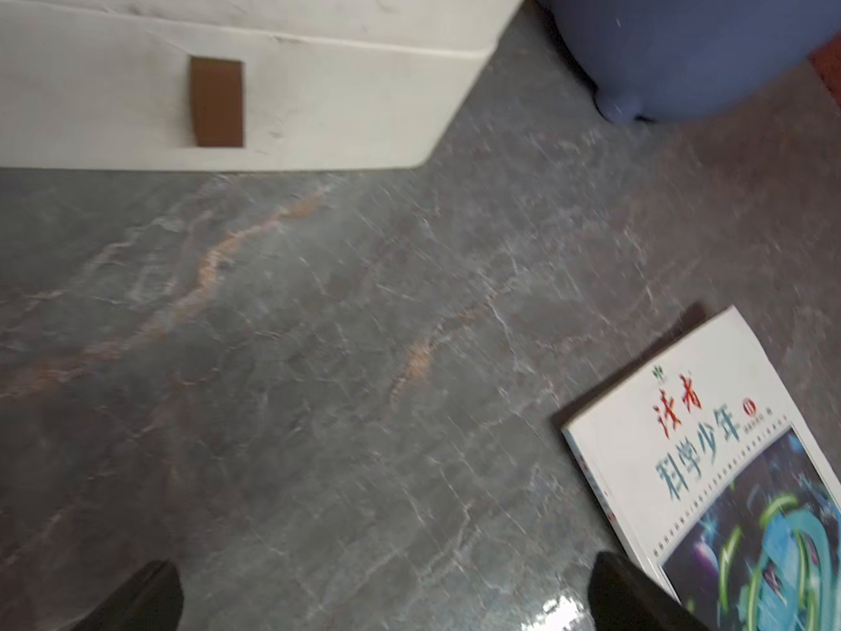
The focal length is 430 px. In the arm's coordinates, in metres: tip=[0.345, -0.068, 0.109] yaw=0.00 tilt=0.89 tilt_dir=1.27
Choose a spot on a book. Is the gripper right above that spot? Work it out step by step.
Book: at (733, 519)
Where the gripper would land: (306, 543)
Offset right in the picture ≈ 0.267 m
Offset up in the picture ≈ 0.006 m
Picture right, in the arm's axes = (cos(yaw), sin(yaw)) = (cos(0.00), sin(0.00)) = (1.000, 0.000)
Picture up, in the arm's axes = (-sin(yaw), cos(yaw)) = (0.000, 1.000)
Move = offset right · picture right + offset up · picture up = 0.267 · (1.000, 0.000) + 0.006 · (0.000, 1.000) = (0.267, 0.006) m
New position = tip + move = (0.345, -0.068) + (0.267, 0.006) = (0.612, -0.062) m
Length of the move = √(0.267² + 0.006²) = 0.267 m
Lined up (within 0.02 m)? 0.267 ≥ 0.02, so no
